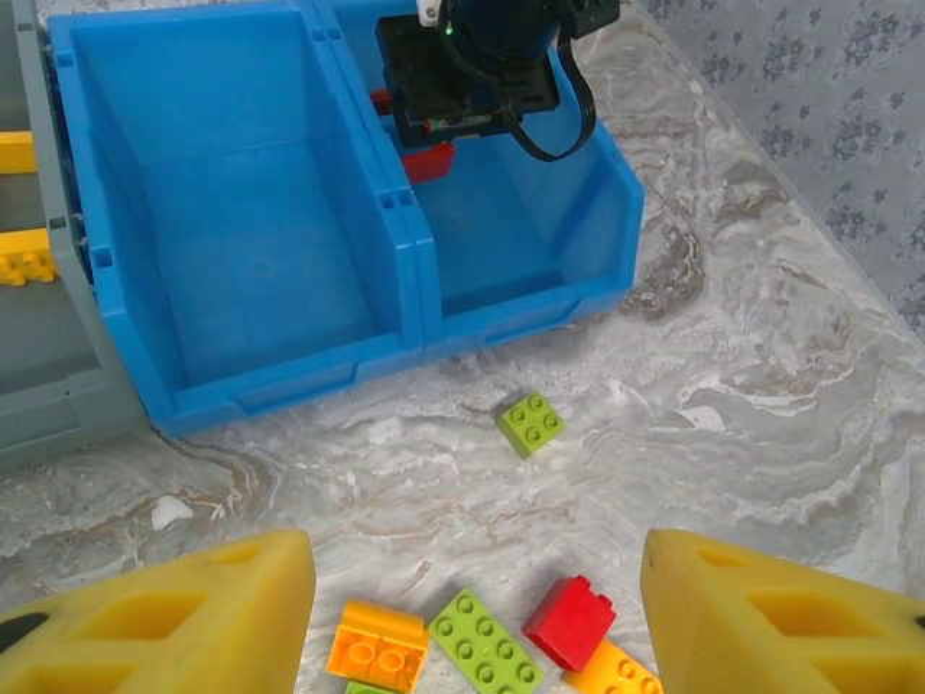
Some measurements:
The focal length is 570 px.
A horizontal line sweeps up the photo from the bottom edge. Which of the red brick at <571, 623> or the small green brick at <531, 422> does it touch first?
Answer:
the red brick
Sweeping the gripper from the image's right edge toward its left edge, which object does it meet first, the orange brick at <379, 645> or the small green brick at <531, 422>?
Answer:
the small green brick
